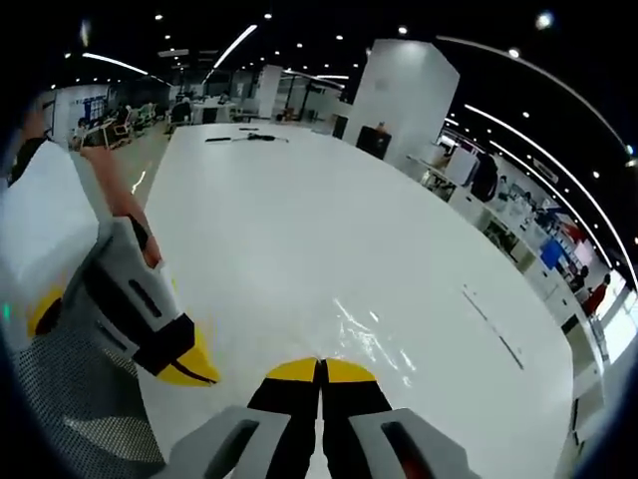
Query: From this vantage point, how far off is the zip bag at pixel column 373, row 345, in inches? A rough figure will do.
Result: 10 in from the camera.
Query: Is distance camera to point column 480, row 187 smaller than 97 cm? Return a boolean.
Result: False
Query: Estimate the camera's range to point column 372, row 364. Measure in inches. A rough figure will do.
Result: Looks like 9 in.
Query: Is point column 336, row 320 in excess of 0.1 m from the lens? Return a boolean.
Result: True
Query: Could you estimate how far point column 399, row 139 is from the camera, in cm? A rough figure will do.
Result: The camera is 204 cm from point column 399, row 139.
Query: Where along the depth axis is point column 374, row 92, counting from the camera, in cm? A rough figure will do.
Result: Maybe 191 cm.
